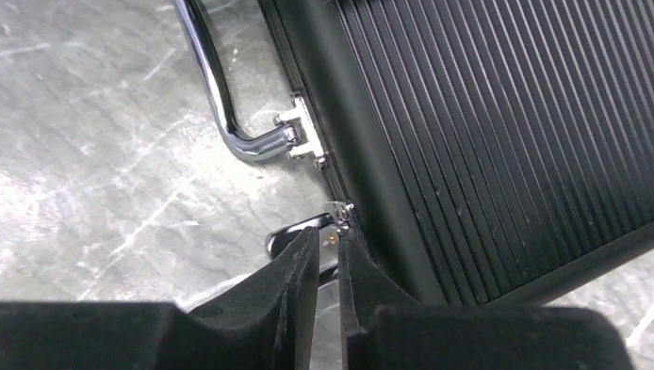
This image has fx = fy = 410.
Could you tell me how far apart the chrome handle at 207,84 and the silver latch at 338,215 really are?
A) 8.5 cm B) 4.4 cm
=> A) 8.5 cm
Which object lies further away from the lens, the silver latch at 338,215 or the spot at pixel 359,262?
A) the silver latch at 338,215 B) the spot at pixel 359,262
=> A) the silver latch at 338,215
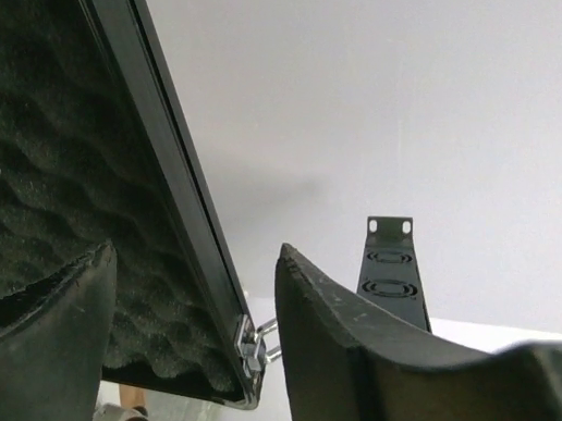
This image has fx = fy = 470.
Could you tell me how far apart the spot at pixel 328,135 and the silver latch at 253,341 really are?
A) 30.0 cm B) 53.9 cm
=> A) 30.0 cm
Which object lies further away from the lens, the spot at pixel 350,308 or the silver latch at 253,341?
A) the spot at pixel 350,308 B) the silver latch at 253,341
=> B) the silver latch at 253,341
